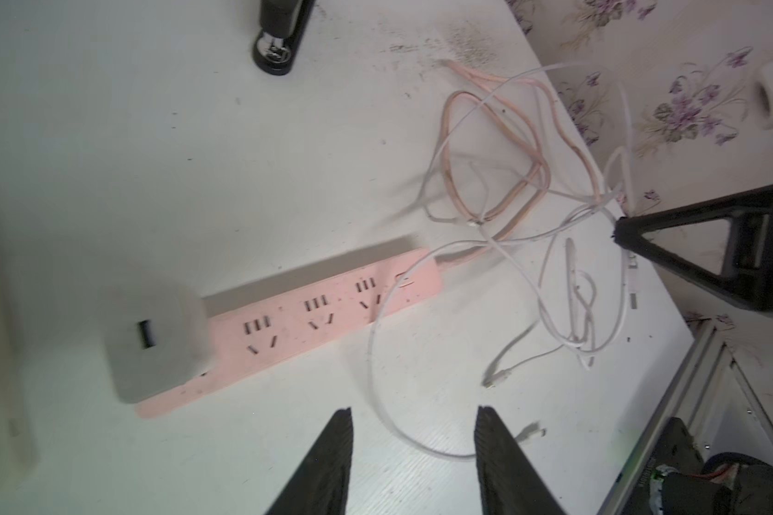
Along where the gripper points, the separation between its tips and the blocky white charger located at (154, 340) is 5.3 cm.
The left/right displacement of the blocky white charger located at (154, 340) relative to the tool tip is 12.6 cm left.
